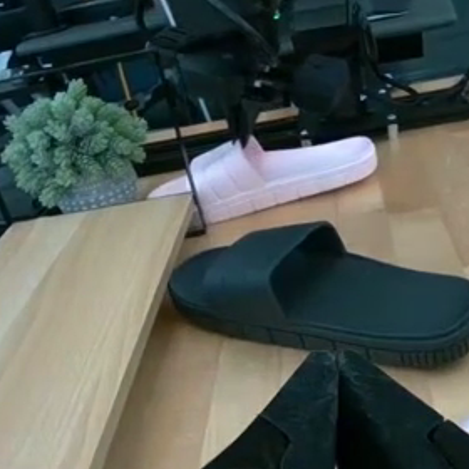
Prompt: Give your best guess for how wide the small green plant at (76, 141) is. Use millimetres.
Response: My estimate is 94 mm.

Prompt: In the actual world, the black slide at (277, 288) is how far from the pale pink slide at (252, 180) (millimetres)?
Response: Somewhere around 222 mm.

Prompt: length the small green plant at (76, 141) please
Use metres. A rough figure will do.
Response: Roughly 0.14 m at its longest.

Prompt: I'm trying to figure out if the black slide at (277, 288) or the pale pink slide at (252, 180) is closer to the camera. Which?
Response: Closer: the black slide

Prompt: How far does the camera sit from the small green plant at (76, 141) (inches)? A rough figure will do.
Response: 22 in.

